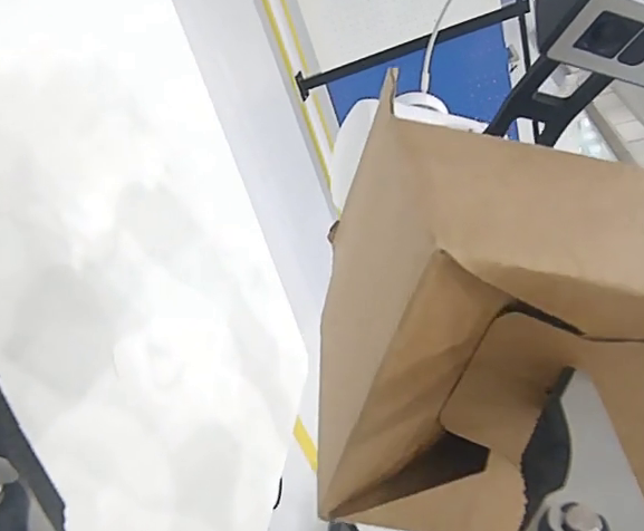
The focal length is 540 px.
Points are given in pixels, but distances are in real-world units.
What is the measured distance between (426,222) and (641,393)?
2.26 inches

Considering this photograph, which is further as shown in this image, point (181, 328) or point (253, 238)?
point (253, 238)

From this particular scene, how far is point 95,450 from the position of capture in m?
0.343

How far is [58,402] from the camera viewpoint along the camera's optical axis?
323mm

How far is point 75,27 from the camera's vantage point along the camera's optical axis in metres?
0.420

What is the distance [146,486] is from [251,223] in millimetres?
376

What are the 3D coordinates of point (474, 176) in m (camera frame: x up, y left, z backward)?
(0.020, -0.034, -0.125)

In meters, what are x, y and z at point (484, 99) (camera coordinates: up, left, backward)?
(0.818, -0.810, -2.838)

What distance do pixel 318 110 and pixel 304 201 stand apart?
58.7 cm

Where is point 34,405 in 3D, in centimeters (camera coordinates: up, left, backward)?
(-8.3, 17.3, -30.2)

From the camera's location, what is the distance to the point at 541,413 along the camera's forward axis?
10.9 centimetres

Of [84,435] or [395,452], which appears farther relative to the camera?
[84,435]

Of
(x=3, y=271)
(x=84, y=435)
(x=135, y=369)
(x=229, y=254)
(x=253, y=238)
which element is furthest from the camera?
(x=253, y=238)

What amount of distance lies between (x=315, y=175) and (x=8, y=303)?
2.833 metres

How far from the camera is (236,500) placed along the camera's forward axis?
509 mm

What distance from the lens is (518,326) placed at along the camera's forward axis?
0.101m

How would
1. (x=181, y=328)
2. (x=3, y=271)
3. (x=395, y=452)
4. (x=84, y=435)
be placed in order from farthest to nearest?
1. (x=181, y=328)
2. (x=84, y=435)
3. (x=3, y=271)
4. (x=395, y=452)

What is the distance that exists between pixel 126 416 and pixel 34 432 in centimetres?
9.0

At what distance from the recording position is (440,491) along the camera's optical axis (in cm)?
12.9

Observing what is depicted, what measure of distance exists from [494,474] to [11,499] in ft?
0.350

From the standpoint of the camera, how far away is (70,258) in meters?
0.363

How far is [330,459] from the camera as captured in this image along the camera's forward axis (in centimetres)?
13.3
